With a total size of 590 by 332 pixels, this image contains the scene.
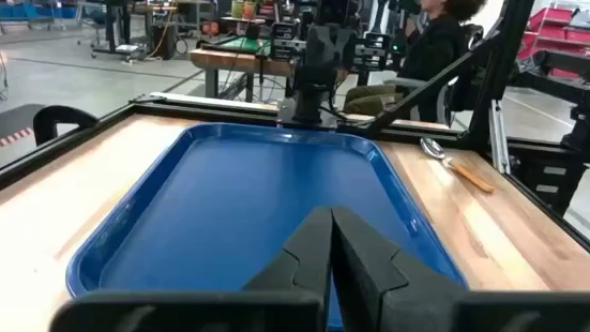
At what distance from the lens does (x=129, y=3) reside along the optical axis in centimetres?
472.1

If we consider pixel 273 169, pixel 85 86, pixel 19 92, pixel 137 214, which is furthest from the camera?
pixel 85 86

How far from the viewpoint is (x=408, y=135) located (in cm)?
71.4

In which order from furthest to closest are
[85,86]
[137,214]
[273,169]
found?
[85,86] > [273,169] > [137,214]

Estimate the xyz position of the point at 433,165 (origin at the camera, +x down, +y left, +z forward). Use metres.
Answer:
(-0.001, -0.250, 0.621)

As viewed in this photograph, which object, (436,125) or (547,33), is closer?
(436,125)

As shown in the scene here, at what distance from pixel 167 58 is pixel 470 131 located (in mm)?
5097

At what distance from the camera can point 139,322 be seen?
1.40 inches

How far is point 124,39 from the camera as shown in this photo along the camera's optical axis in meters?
4.933

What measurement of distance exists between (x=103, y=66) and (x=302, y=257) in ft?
16.601

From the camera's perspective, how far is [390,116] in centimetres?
70.9

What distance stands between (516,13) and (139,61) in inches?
199.00

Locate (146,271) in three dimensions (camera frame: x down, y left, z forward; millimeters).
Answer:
(96, 136, 319)

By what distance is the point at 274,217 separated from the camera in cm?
42.0

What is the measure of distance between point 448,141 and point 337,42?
1.128ft

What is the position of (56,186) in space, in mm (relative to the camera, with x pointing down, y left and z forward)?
(26, 299, 436)

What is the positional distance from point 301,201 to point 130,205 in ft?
0.673

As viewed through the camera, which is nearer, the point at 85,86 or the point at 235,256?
the point at 235,256

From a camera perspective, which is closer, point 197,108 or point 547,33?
point 197,108

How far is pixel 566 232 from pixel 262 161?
1.444 feet

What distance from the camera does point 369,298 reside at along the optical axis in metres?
0.066

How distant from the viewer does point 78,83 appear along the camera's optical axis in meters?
3.580

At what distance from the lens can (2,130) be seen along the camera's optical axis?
97.88 inches
